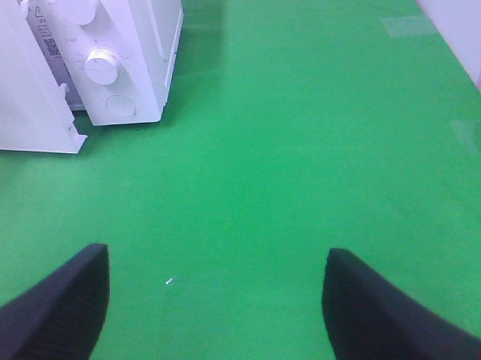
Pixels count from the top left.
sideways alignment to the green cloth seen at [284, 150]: Right 8.7 cm.
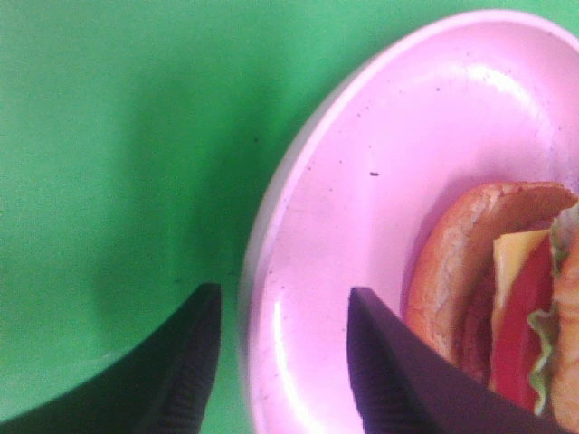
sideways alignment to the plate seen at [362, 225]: Right 2.6 cm.
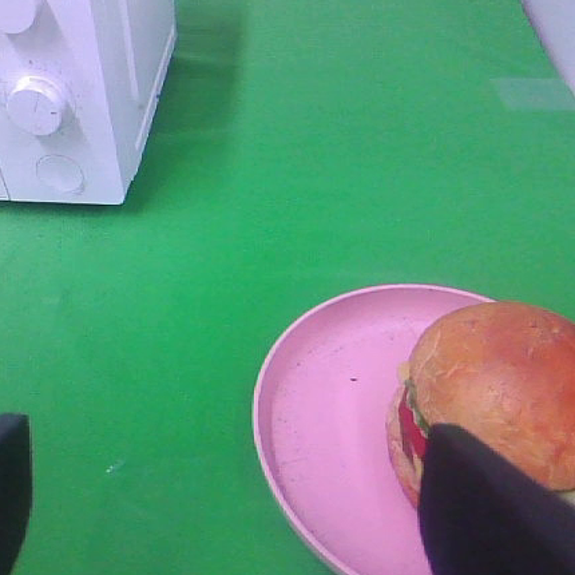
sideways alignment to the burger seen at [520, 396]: Right 13.0 cm.
